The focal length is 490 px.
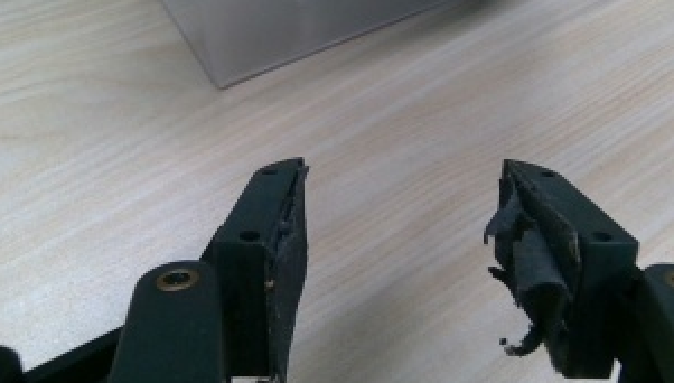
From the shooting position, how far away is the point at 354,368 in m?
0.130

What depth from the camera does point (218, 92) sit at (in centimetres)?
17.4

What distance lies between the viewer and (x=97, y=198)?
5.97 inches

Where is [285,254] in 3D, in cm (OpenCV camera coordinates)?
(-0.9, 1.0, 8.3)

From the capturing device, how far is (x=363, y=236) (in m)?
0.149

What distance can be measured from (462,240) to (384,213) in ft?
0.084

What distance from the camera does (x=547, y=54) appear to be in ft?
0.630

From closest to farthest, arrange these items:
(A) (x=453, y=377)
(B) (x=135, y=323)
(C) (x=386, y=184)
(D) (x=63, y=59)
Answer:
(B) (x=135, y=323), (A) (x=453, y=377), (C) (x=386, y=184), (D) (x=63, y=59)

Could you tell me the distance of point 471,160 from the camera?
16.5 cm

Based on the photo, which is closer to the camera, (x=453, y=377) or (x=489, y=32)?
(x=453, y=377)

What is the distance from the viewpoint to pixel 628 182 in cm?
16.3

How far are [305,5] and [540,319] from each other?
125mm

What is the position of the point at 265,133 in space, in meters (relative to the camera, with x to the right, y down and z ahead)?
(-0.024, -0.020, 0.166)

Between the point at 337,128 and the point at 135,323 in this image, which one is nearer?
the point at 135,323

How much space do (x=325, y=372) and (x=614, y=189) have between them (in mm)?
114

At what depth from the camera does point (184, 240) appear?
0.146m

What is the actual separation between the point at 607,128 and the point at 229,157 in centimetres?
13.7

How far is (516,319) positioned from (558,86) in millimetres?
98

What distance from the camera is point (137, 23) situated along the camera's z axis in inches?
7.45

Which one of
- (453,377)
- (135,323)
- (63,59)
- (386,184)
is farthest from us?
(63,59)

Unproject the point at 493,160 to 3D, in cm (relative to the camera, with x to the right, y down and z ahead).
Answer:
(5.4, -1.1, 16.5)

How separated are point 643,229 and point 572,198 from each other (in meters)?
0.094
